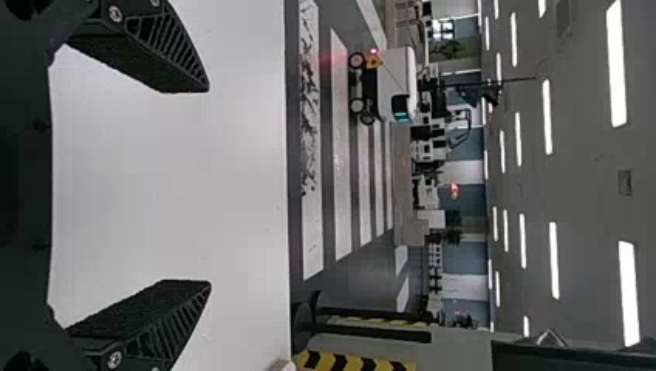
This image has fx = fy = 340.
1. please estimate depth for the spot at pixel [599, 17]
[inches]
around 147.9in
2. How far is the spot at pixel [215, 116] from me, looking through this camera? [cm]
around 41.7cm
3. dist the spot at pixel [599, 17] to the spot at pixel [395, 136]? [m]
around 3.575m
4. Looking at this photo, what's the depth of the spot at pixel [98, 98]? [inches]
around 10.8in
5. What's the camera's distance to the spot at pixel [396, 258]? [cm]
around 668.1cm
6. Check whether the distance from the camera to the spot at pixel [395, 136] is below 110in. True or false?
false
